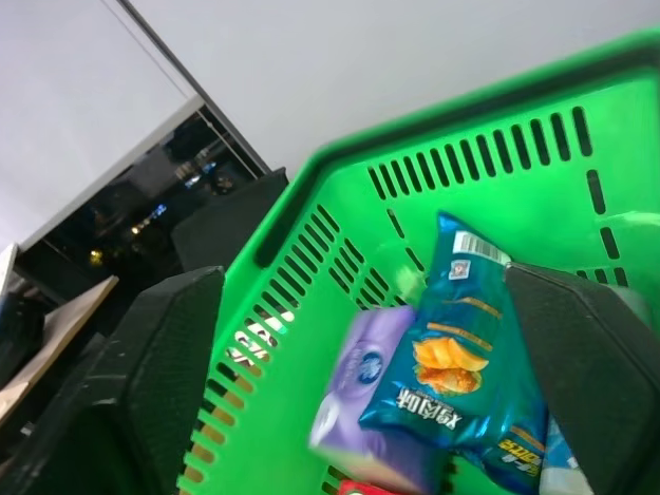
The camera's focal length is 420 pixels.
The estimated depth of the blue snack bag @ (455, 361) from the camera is 256 millimeters.
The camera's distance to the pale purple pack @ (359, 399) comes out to 279 millimeters.
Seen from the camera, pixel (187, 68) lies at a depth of 922 millimeters.
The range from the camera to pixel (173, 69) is 953 millimeters.
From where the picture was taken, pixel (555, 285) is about 83 millimeters away.
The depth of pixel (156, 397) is 65 millimeters.
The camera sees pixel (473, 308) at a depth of 275 millimeters.
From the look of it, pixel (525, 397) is 243 millimeters from the camera.
